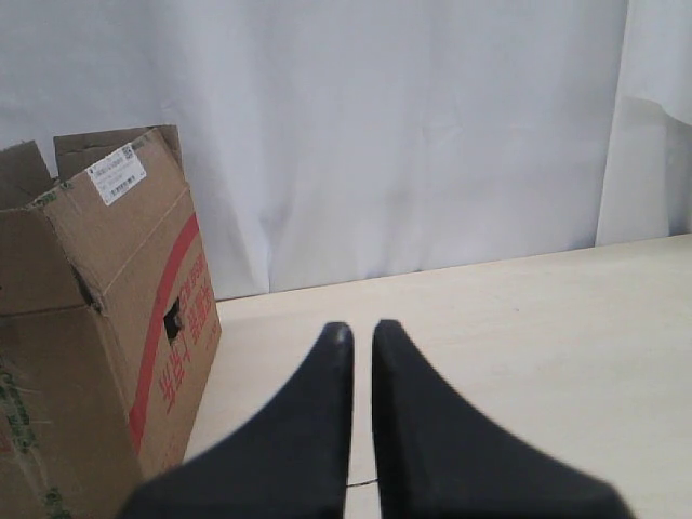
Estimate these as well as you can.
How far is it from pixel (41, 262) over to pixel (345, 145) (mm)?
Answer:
403 millimetres
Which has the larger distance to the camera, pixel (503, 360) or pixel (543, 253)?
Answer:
Pixel (543, 253)
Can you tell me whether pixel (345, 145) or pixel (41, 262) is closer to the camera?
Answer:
Pixel (41, 262)
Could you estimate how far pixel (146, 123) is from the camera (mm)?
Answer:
624 millimetres
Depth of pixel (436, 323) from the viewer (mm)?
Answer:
573 millimetres
